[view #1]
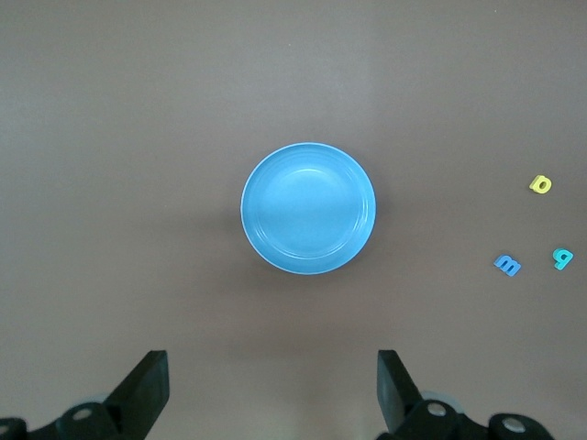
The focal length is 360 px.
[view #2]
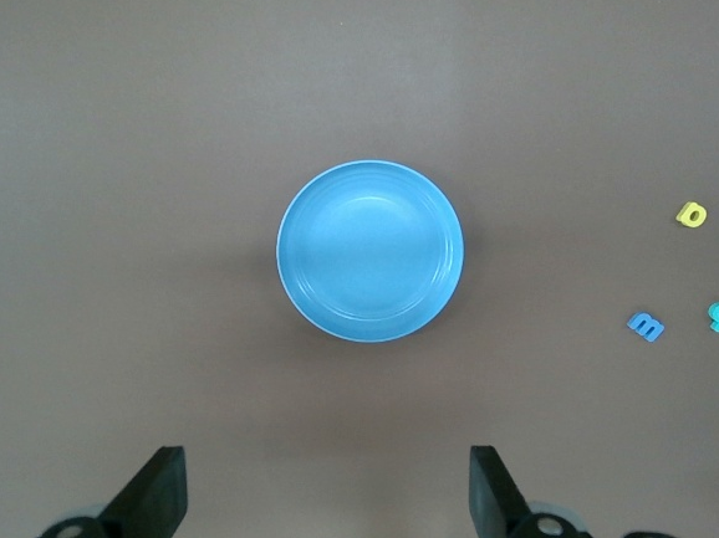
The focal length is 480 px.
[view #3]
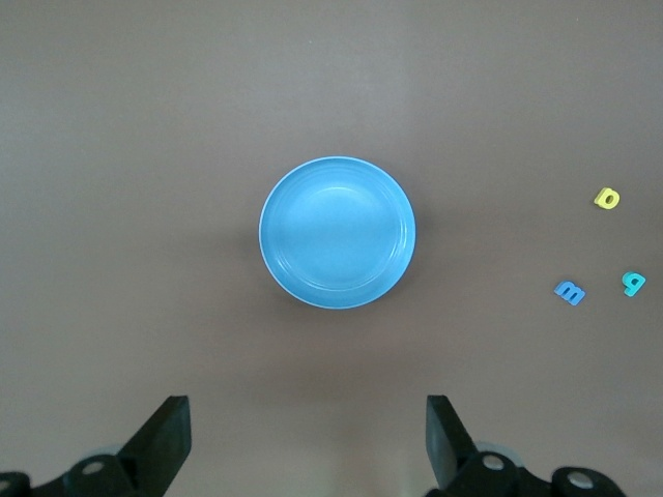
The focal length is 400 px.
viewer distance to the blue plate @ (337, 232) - 20.6 inches.
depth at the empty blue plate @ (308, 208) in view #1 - 21.2 inches.
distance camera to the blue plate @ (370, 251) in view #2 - 20.7 inches.
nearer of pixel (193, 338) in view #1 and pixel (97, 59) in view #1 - Pixel (97, 59) in view #1.
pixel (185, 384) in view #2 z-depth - 22.2 inches.
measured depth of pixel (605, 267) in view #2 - 21.2 inches.
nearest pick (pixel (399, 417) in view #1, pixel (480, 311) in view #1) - Pixel (399, 417) in view #1.
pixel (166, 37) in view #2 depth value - 18.8 inches.
